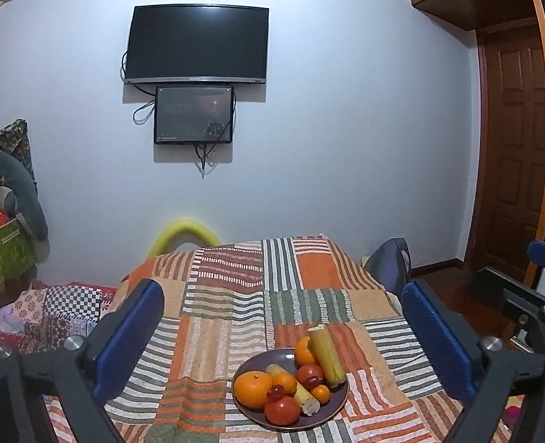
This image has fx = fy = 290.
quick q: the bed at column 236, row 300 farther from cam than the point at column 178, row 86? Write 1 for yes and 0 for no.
0
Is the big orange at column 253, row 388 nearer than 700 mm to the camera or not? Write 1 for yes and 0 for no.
1
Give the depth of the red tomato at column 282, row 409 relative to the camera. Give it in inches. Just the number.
13.8
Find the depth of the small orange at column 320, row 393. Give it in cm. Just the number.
39.3
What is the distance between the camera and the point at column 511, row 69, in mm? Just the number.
1308
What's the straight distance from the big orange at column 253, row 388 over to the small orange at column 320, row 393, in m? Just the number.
0.104
